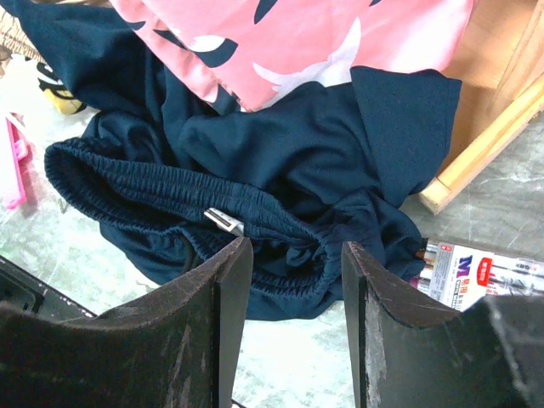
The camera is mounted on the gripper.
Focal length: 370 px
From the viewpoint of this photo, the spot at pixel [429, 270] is 0.294 m away.
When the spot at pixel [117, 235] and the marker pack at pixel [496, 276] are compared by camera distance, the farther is the spot at pixel [117, 235].
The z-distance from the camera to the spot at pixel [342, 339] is 0.322 m.
